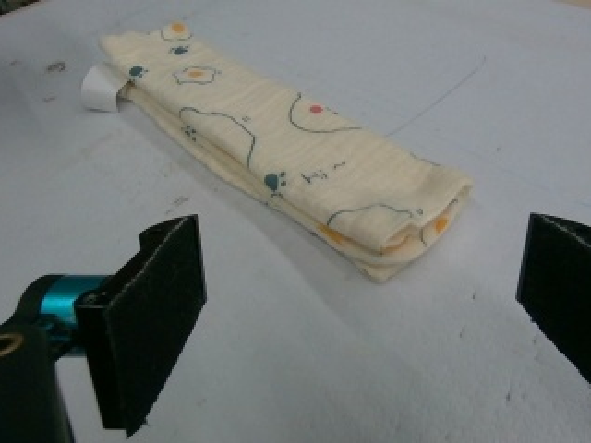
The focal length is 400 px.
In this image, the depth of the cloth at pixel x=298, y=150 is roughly 217 mm.
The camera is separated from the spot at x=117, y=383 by 68 mm.
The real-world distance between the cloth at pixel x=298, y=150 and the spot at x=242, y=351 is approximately 107 mm.
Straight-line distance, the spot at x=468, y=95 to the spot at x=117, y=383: 264 mm.
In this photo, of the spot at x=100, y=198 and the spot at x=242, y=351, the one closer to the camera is the spot at x=242, y=351.
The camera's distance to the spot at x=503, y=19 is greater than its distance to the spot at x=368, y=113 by 54 mm.
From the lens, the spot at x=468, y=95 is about 259 mm away.
